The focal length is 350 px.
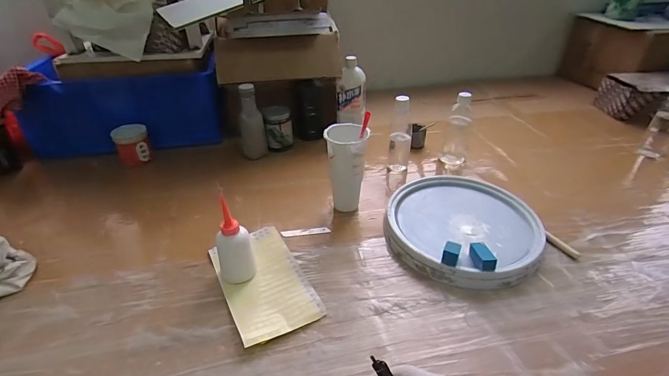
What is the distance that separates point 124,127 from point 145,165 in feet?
0.380

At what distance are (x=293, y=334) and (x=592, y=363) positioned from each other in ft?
1.423

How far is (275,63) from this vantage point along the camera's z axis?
97.6 cm

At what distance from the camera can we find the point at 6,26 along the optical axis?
1151 mm

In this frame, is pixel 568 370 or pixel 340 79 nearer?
pixel 568 370

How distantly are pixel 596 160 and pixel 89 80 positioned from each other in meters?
1.531

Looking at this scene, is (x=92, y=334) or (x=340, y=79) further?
(x=340, y=79)

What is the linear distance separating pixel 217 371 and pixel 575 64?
1.795m

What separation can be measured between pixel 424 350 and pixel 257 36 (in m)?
0.857

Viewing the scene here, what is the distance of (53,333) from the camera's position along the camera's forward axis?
536mm

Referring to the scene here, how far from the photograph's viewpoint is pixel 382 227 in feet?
2.437

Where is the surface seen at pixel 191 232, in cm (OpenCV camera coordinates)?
(-30.3, 9.5, 74.7)

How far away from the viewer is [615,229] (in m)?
0.738

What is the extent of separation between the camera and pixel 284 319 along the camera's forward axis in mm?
551

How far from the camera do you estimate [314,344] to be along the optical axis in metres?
0.527

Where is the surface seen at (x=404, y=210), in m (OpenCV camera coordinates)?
(0.150, 0.049, 0.765)

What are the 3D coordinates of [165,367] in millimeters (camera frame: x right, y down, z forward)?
(-240, 254, 500)

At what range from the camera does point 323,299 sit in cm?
58.9

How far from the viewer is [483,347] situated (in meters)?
0.525

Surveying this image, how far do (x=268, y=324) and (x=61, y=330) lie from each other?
1.043 ft

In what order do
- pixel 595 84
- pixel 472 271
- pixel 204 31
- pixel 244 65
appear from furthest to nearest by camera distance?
1. pixel 595 84
2. pixel 204 31
3. pixel 244 65
4. pixel 472 271

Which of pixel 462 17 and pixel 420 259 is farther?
pixel 462 17

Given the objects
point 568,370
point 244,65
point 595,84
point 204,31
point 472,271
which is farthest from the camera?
point 595,84
